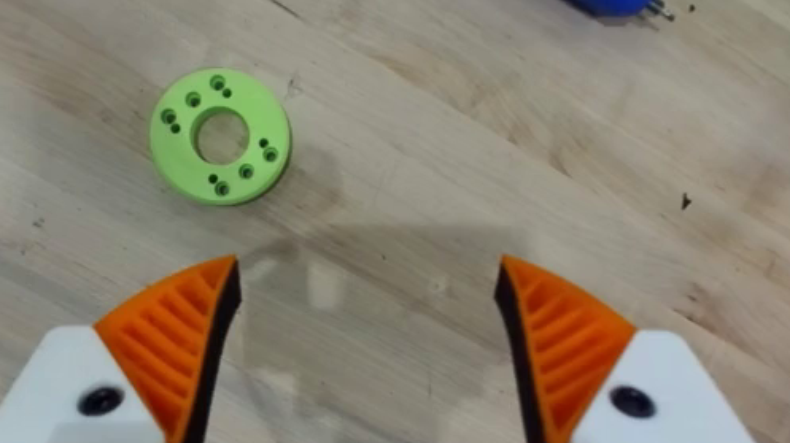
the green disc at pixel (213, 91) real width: 3 inches
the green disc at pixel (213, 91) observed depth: 15 inches
